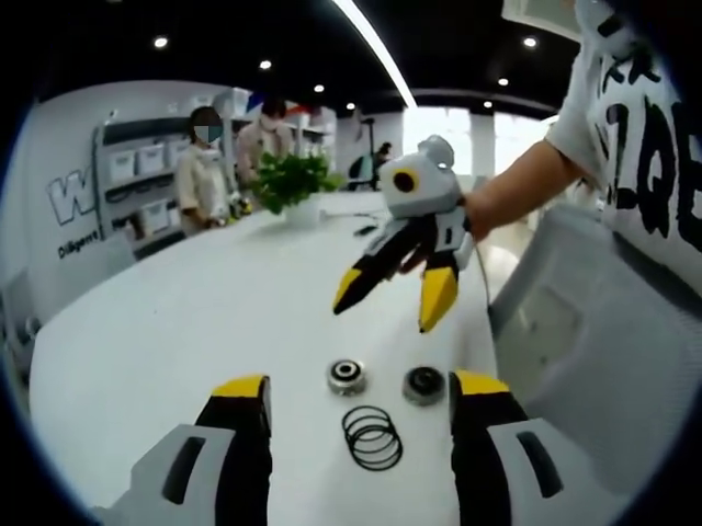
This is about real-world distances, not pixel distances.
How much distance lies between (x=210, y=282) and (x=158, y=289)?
171 millimetres

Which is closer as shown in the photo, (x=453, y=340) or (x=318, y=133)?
(x=453, y=340)

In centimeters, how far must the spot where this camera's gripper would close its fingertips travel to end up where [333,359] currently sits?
15.6

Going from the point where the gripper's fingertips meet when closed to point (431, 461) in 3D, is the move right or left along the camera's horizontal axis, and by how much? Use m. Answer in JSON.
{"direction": "right", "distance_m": 0.058}

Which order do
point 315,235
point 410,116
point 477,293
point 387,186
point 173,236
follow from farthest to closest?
1. point 410,116
2. point 173,236
3. point 315,235
4. point 477,293
5. point 387,186

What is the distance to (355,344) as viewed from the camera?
285 mm

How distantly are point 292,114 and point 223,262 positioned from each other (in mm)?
3406

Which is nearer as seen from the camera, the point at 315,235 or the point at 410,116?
the point at 315,235

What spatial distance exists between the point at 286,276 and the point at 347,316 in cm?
19.6

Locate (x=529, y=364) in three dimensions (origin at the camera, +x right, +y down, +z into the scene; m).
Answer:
(0.218, 0.120, 0.218)

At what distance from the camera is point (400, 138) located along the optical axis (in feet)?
14.118

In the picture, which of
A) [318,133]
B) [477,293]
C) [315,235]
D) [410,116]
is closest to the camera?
[477,293]

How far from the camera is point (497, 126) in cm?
336.5

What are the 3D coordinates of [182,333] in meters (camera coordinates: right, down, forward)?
(-0.286, 0.105, 0.295)

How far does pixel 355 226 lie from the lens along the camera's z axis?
83.7cm

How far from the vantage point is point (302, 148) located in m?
3.154

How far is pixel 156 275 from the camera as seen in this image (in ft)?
1.734

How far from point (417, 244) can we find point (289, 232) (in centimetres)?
65.1

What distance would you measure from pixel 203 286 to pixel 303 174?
19.95 inches

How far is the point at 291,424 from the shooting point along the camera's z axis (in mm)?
179

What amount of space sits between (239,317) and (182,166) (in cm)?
121.1

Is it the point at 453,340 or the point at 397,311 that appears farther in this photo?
the point at 397,311

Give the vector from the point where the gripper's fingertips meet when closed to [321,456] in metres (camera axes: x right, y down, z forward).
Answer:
(-0.033, 0.099, 0.034)

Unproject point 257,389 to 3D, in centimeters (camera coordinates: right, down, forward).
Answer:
(-4.3, 5.2, 8.6)

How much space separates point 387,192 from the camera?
24.0 cm

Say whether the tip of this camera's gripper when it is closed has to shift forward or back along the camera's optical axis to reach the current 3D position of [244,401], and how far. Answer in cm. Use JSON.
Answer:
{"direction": "back", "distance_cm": 4.0}

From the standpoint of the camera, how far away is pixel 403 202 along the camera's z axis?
23.7cm
